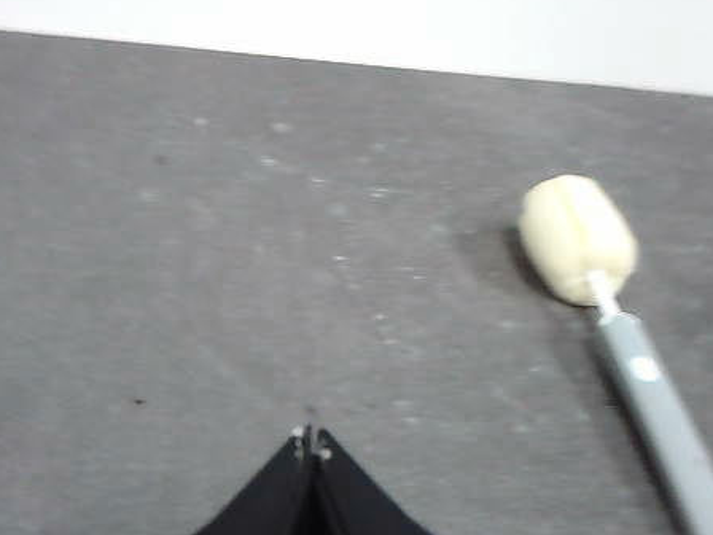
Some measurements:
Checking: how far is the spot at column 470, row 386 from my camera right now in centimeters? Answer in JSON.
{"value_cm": 34.6}

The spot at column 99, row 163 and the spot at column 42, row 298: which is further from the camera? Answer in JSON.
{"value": "spot at column 99, row 163"}

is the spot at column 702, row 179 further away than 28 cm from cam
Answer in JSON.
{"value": true}

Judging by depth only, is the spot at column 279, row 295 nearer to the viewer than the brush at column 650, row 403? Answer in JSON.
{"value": false}

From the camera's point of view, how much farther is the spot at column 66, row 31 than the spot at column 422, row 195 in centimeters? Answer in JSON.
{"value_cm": 18.5}

